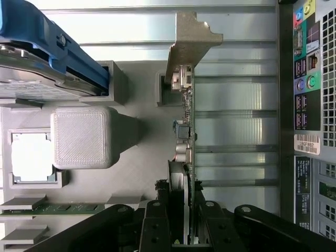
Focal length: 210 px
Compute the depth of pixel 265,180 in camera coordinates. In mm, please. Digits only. 237
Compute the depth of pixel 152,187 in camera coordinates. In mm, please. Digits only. 234
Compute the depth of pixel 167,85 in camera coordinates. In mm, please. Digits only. 217
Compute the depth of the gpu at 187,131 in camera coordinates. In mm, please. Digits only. 156
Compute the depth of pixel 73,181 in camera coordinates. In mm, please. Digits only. 233
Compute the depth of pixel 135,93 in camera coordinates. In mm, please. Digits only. 232
